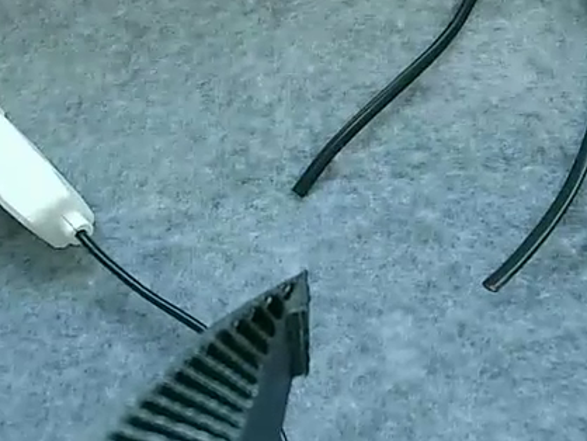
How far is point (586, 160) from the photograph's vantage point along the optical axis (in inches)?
7.86

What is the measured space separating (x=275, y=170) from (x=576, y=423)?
5.03 inches

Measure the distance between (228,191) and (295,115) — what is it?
3.8 cm

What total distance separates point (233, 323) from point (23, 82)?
209 mm

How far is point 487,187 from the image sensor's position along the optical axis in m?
0.210

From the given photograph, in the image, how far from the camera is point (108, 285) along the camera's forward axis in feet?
0.758

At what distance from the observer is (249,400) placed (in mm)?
98

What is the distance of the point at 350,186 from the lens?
8.76 inches

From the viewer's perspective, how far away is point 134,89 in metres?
0.262

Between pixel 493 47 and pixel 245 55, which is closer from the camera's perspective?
pixel 493 47

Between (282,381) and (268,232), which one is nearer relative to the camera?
(282,381)

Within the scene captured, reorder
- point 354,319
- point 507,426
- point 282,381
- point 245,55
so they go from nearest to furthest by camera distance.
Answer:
point 282,381 → point 507,426 → point 354,319 → point 245,55

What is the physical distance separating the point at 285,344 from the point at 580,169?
0.130 metres

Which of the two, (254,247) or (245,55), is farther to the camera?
(245,55)

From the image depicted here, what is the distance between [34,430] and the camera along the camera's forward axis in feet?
0.716

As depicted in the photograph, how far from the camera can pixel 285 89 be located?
245 millimetres

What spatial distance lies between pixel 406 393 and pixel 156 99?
0.491 feet

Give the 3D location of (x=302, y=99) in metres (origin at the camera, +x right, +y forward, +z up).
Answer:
(0.003, 0.241, 0.046)

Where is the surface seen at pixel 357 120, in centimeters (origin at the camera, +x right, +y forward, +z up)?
(2.3, 22.7, 3.6)

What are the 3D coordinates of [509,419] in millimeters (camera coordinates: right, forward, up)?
(63, 182, -58)

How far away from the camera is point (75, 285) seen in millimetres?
235

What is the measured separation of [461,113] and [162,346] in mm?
131

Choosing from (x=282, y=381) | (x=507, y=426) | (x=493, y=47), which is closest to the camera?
(x=282, y=381)
